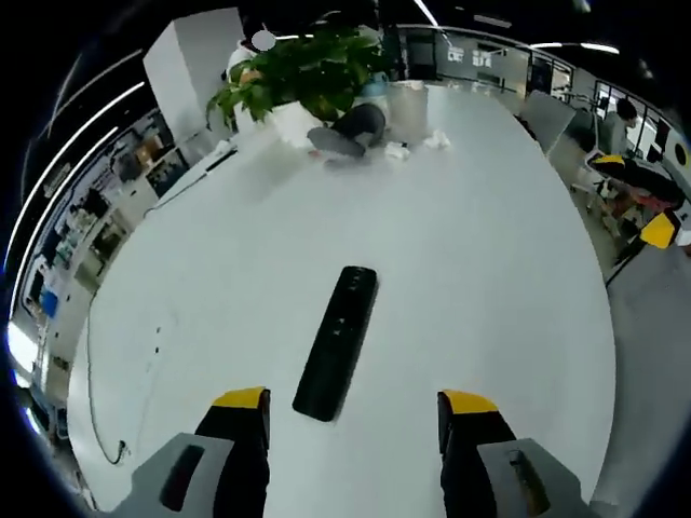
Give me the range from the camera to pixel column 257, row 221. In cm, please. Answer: 33.2 cm
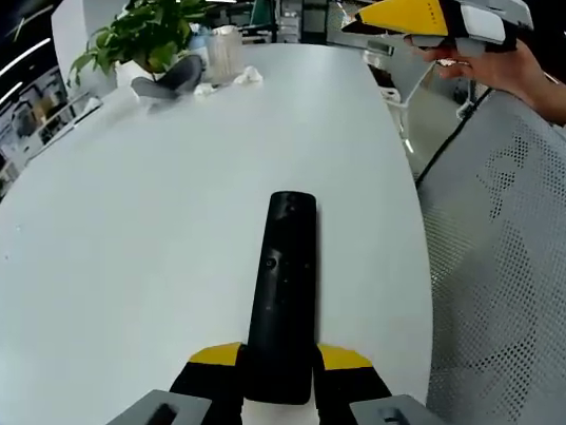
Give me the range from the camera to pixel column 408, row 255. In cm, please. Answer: 15.7 cm
